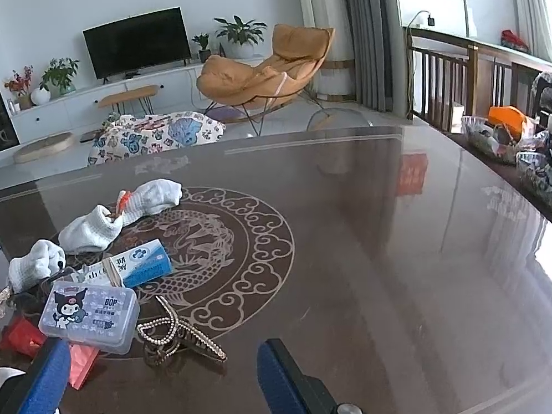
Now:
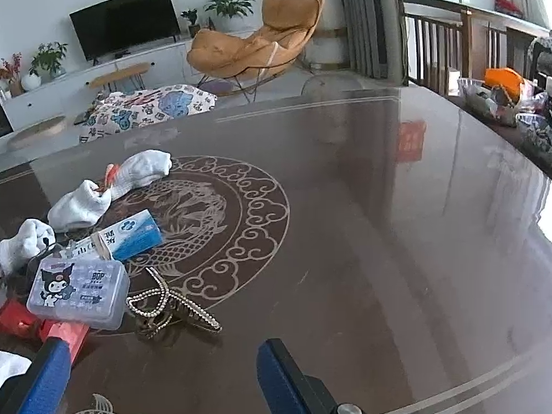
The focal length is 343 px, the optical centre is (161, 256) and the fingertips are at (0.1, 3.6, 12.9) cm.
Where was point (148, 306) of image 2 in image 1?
[157, 333]
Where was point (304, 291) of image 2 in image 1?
[305, 326]
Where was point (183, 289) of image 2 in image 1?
[191, 319]
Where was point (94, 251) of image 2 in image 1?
[105, 277]
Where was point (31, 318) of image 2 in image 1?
[42, 338]
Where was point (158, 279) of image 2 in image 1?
[168, 308]
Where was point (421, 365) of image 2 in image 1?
[412, 401]
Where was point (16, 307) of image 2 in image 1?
[26, 326]
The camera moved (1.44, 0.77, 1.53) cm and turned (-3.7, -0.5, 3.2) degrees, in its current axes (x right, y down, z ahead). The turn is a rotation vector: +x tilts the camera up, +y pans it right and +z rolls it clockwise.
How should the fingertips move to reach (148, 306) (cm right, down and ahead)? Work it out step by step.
Match in image 1: (157, 333)
Lens distortion: small
With the camera's turn undone = (157, 333) rotated by (3.7, 0.5, -3.2) degrees = (164, 310)
Shift in x = 164 - 148 = 16 px
Pixels from centre = 164 - 161 = 3 px
Depth = (focal length * move right - pixels from centre * move ahead) / shift = (343 * 1.44 - 3 * 1.53) / 16 = (493.92 - 4.59) / 16 = 489.33 / 16 = 30.6 cm
Right of the camera = (x - centre x) * depth / focal length = (148 - 161) * 30.6 / 343 = -1.2 cm
Down from the camera = (y - centre y) * depth / focal length = (306 - 256) * 30.6 / 343 = 4.5 cm
Offset = (right, down, depth) - fingertips = (-1.2, 4.5, 30.6) - (0.1, 3.6, 12.9) = (-1.3, 0.9, 17.7) cm
If I closed now, would that point be between the fingertips? no
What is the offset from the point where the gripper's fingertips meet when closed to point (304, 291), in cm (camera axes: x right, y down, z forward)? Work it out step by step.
Match in image 1: (305, 326)
Lens distortion: too large to triangulate
Estimated depth ~ 28.8 cm
Right of the camera ~ 12.9 cm
Down from the camera ~ 3.2 cm
Offset = (right, down, depth) - fingertips = (12.9, 3.2, 28.8) - (0.1, 3.6, 12.9) = (12.8, -0.4, 15.9) cm
If I closed now, would that point be between the fingertips? no
